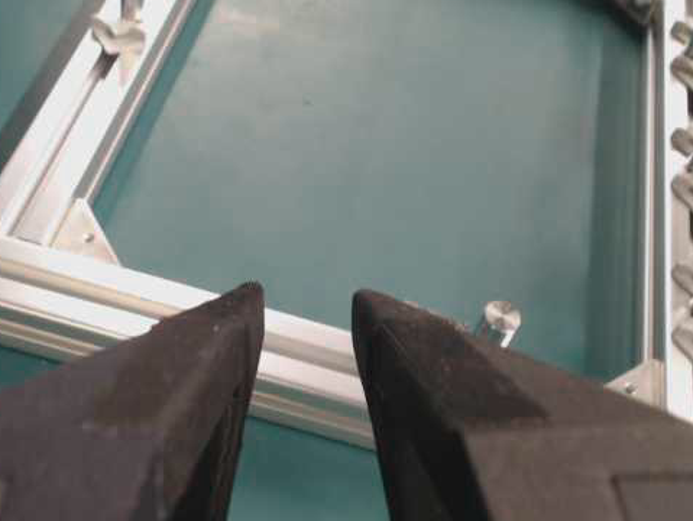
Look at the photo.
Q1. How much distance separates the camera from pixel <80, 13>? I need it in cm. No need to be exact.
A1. 46 centimeters

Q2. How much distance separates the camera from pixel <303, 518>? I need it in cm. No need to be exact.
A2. 33 centimeters

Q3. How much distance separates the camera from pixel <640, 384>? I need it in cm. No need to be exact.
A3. 36 centimeters

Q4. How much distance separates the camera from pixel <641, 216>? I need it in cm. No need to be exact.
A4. 43 centimeters

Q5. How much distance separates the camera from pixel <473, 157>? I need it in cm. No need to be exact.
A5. 45 centimeters

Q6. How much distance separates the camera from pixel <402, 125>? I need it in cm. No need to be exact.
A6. 46 centimeters

